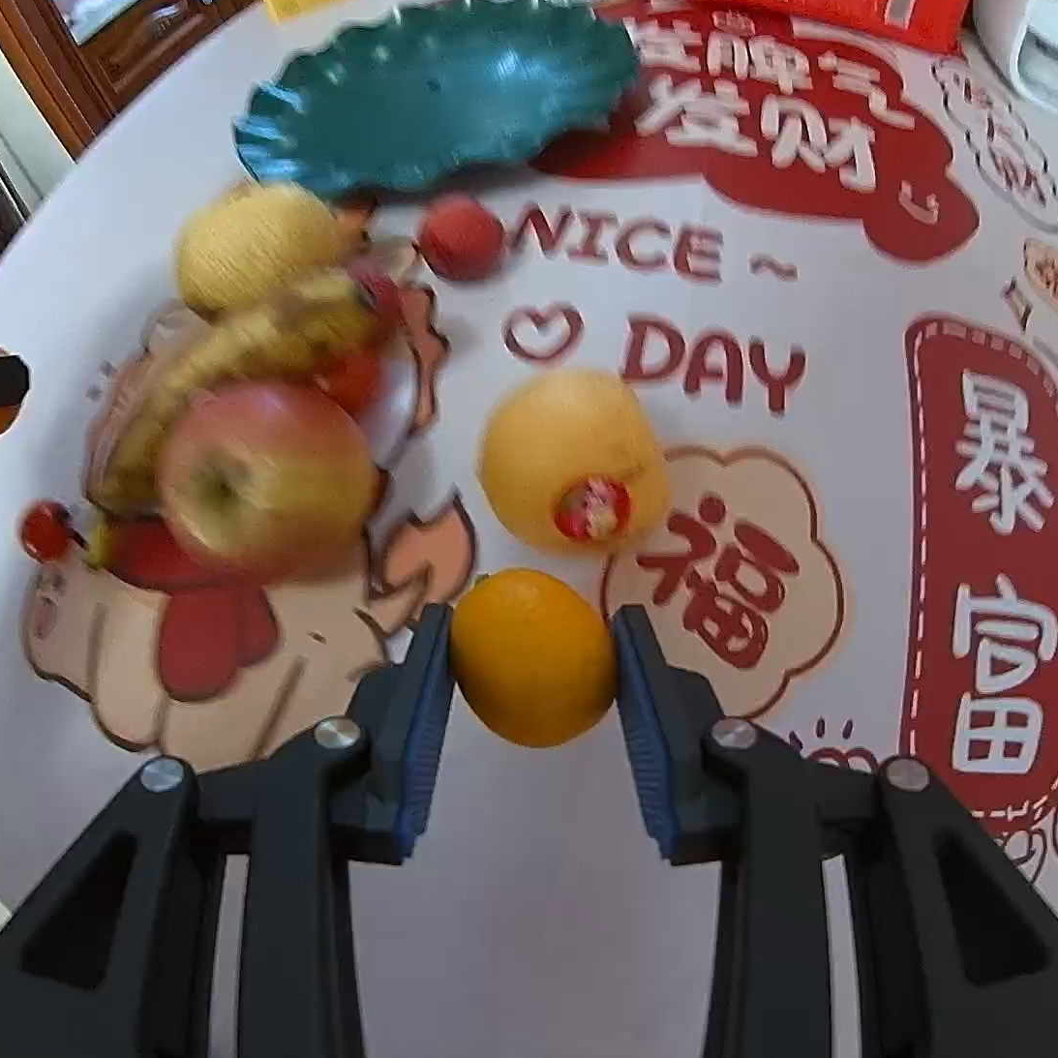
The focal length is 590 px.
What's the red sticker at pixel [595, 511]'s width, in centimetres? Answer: Around 1.9 cm across.
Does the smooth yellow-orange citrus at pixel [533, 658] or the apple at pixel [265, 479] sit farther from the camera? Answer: My answer is the apple.
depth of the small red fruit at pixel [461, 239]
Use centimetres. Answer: The small red fruit at pixel [461, 239] sits about 21.6 cm away.
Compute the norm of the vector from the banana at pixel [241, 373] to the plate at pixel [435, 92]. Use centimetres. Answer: The distance is about 23.4 cm.
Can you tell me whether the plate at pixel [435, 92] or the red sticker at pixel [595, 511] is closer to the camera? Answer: The red sticker is in front.
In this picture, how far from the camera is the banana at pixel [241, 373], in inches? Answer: 7.0 in, roughly.
